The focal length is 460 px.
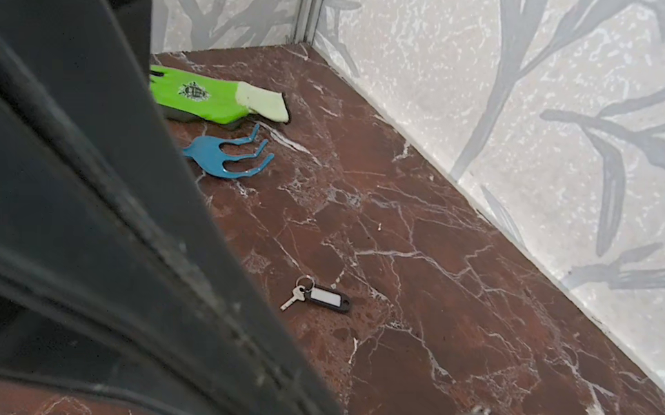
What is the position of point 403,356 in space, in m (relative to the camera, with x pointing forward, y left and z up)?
(0.434, -0.066, -0.133)

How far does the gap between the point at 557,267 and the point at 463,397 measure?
26.5 centimetres

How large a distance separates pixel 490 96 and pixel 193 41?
0.478m

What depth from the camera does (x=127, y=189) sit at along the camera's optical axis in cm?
6.5

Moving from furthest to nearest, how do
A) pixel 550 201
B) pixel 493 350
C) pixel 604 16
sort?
pixel 550 201 > pixel 604 16 > pixel 493 350

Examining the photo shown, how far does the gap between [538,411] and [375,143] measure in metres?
0.383

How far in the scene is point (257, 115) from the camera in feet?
2.075

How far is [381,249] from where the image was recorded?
0.527 m

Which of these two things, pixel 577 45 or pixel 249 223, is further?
pixel 577 45

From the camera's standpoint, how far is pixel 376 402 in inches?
15.46

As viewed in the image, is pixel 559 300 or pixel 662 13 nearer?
pixel 662 13

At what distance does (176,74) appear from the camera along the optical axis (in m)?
0.631

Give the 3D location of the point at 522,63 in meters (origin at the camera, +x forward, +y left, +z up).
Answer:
(0.597, -0.231, 0.162)

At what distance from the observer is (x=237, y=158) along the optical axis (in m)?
0.563

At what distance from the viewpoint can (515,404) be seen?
0.432 m

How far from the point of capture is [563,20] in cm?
55.1

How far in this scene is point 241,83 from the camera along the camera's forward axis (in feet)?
2.171

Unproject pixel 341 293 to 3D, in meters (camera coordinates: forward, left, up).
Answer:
(0.462, -0.007, -0.082)

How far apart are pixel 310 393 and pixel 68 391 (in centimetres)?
4.8

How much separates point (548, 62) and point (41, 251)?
61.5 centimetres

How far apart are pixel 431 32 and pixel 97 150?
0.687m

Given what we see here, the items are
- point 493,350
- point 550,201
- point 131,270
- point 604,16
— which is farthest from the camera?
point 550,201
